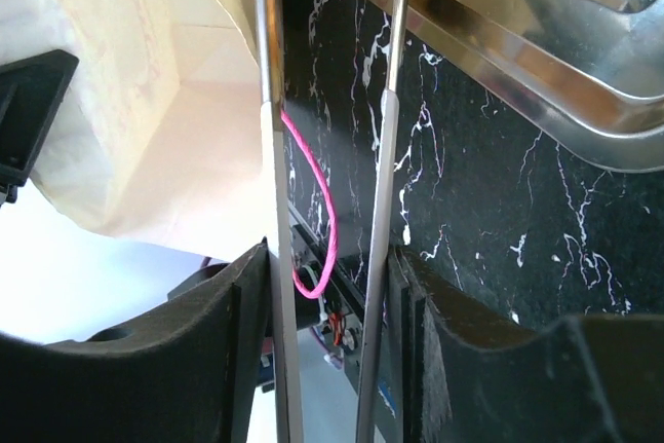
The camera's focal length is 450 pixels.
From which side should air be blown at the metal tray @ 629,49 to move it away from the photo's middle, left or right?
left

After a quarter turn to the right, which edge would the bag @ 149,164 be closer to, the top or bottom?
top

